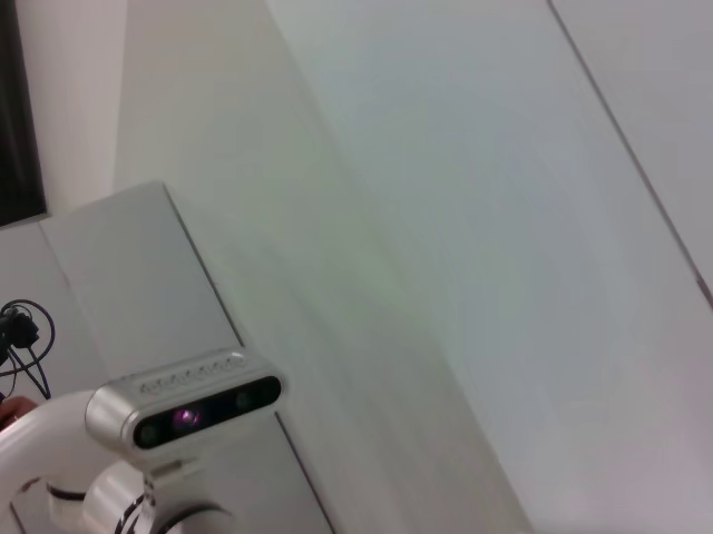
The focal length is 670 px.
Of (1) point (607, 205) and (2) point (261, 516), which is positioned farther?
(2) point (261, 516)

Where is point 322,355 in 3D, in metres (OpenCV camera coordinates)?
(-0.071, 0.149, 1.157)

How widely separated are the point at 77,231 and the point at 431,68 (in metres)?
1.06

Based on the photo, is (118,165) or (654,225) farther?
(118,165)

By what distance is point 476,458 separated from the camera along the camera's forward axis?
87.9 cm

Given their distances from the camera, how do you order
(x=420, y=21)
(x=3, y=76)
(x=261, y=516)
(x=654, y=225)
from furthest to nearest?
(x=3, y=76) > (x=261, y=516) > (x=420, y=21) > (x=654, y=225)

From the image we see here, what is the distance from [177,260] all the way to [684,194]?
1201mm

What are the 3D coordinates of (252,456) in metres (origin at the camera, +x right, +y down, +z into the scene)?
(-0.271, 0.456, 1.642)

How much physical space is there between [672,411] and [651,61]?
27.6 cm

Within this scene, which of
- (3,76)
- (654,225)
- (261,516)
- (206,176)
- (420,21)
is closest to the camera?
(654,225)

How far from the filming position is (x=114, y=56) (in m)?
1.36

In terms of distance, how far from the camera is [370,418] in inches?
43.57

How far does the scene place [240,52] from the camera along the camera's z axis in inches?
36.94

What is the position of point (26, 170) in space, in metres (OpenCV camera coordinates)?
(-1.229, -0.358, 2.480)

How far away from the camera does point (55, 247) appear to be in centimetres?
141.3

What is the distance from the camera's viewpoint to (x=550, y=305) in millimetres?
611

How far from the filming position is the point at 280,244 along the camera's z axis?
110.5 centimetres

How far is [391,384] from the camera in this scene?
1001 mm

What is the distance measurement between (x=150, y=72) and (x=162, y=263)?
0.41 m

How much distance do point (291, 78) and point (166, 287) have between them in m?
0.77

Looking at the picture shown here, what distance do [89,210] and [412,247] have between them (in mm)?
937

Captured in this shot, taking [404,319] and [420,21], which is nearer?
[420,21]

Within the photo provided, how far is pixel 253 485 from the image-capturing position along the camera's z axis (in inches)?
64.36
